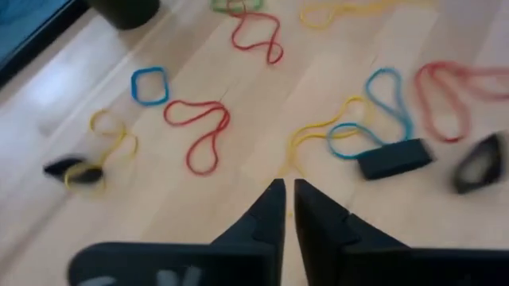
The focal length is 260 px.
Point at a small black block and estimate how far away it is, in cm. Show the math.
Location: (400, 157)
Opposite edges: (360, 168), (426, 149)
Size in pixels = √((426 − 360)² + (168 − 149)²) = 69 px
Real size ≈ 5.5 cm
Distance = focal length × real size / size in pixels = 260 × 5.5 / 69 = 20.7 cm
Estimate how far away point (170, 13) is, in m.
0.367
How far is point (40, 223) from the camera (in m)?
0.259
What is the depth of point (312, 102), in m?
0.260
